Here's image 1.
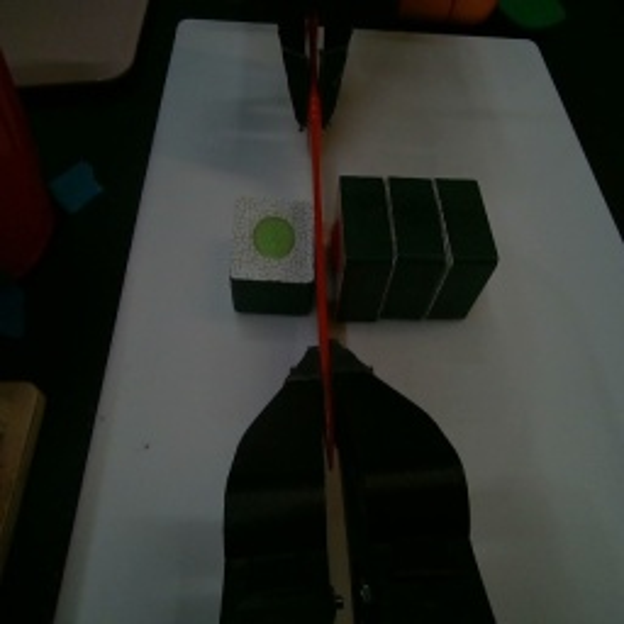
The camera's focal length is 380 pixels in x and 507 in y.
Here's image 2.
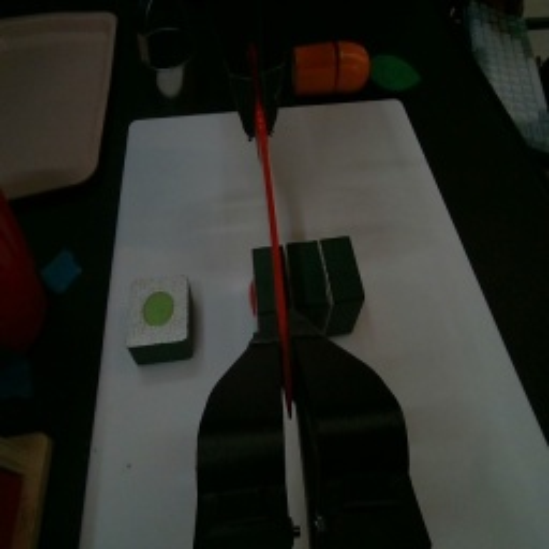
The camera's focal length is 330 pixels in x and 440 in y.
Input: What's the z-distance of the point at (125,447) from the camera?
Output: ~20.5 centimetres
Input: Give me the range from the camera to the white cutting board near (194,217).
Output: ~28.6 centimetres
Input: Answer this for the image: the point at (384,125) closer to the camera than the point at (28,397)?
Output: no
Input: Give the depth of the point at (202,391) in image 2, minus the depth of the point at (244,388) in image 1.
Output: 4.9 centimetres
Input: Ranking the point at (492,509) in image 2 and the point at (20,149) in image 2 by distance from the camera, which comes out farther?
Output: the point at (20,149) in image 2
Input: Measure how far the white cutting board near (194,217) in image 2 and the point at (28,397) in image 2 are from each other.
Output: ~15.3 centimetres
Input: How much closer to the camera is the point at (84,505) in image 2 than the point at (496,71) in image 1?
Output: 8.1 centimetres
